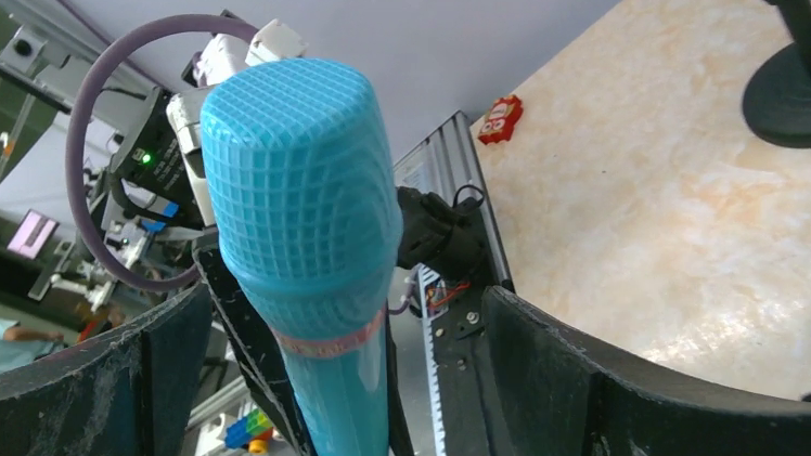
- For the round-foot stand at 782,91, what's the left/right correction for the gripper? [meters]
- 0.347 meters right
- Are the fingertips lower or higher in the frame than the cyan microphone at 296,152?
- lower
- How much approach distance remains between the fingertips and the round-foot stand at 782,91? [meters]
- about 0.247 meters
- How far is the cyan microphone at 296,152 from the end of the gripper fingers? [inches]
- about 3.0 inches
